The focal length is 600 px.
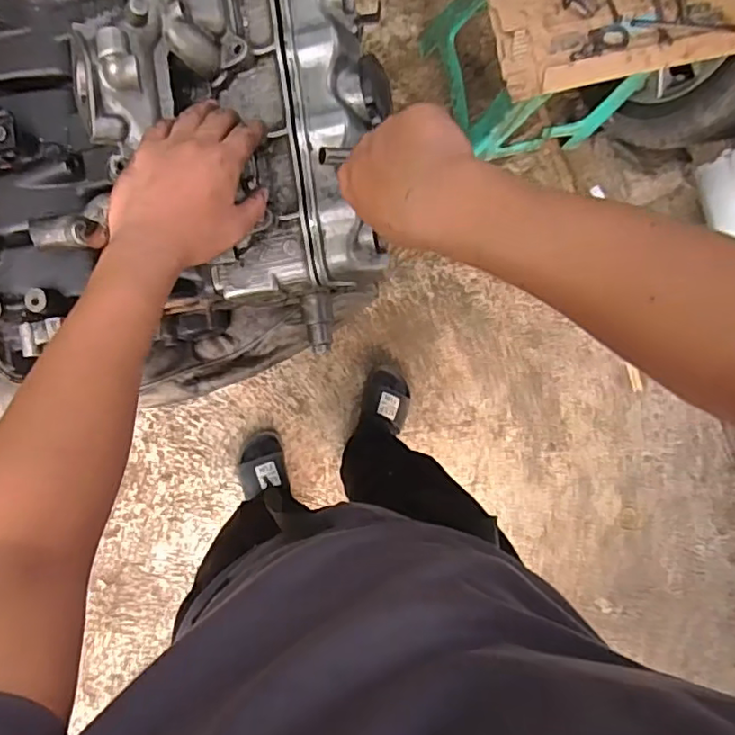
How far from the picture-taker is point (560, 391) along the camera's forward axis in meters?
1.468

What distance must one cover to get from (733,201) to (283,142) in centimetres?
92.9

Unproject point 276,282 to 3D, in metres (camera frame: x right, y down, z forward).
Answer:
(-0.087, -0.075, 0.538)

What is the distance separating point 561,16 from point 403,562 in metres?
0.909

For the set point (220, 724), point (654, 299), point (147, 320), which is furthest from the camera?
point (147, 320)

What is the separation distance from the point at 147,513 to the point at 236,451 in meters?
0.234

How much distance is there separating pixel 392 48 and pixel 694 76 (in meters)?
0.587

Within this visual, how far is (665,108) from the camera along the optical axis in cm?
126.3

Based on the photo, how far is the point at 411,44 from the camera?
1.400 m

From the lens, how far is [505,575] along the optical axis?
0.393m

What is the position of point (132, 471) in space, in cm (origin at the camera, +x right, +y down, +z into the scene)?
(-51.2, 22.6, 122.1)

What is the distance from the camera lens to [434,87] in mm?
1388

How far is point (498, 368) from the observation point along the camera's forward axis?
4.755 ft

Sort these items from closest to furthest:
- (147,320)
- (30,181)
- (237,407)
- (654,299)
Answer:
(654,299)
(147,320)
(30,181)
(237,407)

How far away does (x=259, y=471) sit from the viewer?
1.247m

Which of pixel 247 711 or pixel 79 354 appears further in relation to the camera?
pixel 79 354

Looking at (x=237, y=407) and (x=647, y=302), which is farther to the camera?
(x=237, y=407)

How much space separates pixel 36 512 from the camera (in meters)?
0.277

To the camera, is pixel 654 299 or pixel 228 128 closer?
pixel 654 299

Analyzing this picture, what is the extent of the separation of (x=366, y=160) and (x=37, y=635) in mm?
331

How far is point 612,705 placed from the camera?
0.222m

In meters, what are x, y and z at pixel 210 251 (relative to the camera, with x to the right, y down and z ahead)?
(-0.117, -0.084, 0.426)

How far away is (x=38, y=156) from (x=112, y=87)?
0.502 ft
